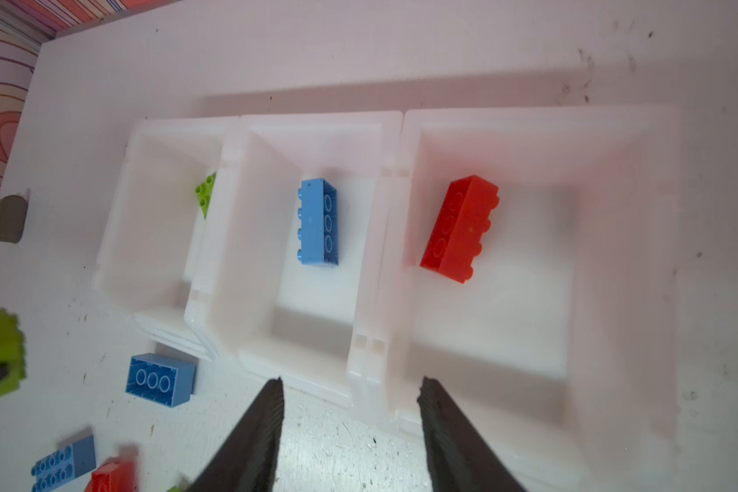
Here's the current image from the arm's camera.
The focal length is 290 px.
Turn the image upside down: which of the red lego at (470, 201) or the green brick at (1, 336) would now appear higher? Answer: the green brick
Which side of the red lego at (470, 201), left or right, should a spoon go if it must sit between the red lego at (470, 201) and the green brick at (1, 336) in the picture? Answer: left
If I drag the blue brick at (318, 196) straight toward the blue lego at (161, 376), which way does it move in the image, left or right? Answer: left
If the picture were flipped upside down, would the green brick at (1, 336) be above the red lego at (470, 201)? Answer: yes
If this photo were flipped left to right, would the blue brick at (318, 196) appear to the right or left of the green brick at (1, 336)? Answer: left
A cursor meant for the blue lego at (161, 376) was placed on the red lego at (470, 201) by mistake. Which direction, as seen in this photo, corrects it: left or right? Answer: left
